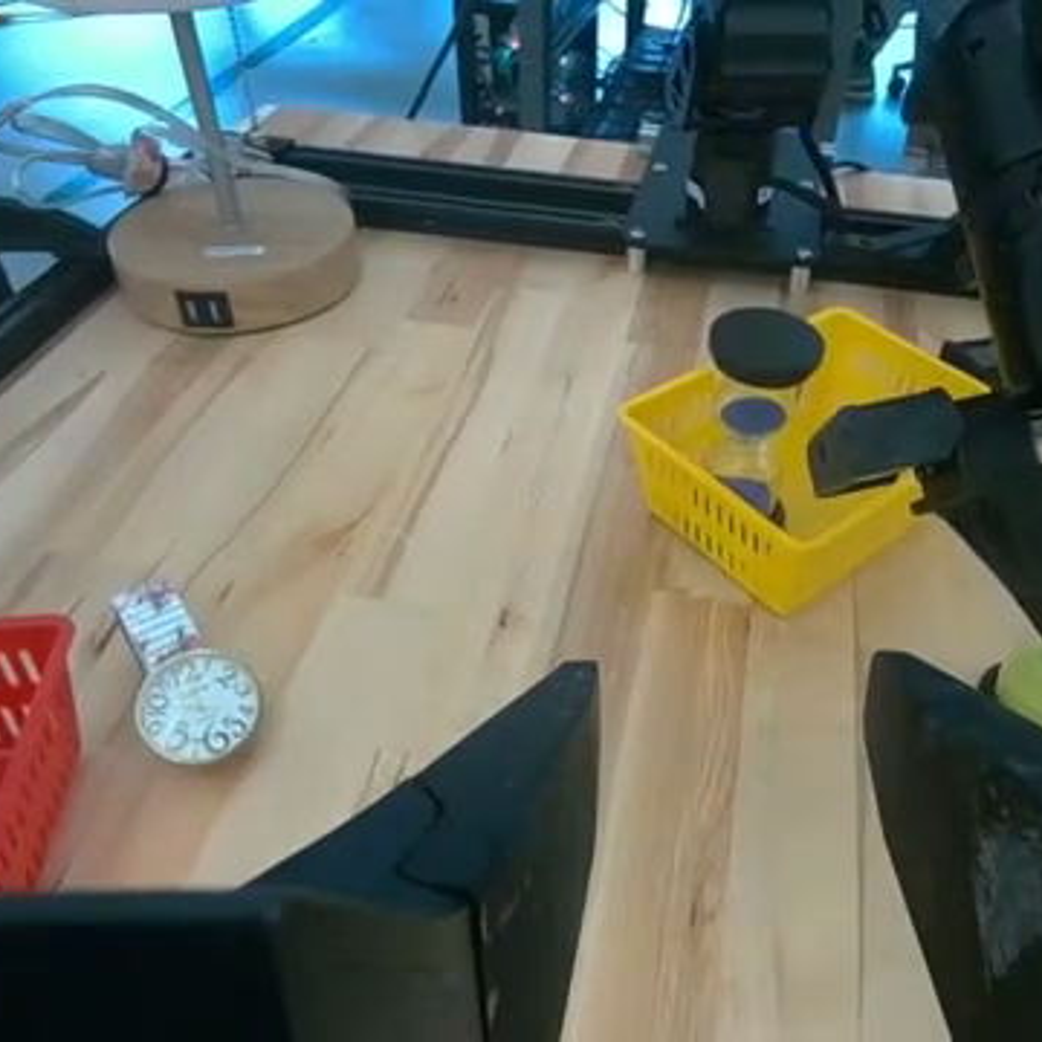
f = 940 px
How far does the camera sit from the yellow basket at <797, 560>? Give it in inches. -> 14.2
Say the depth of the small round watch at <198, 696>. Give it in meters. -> 0.328
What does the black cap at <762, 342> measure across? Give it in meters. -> 0.045
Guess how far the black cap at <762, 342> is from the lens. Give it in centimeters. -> 36.9
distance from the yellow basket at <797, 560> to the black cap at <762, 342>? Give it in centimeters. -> 8.6
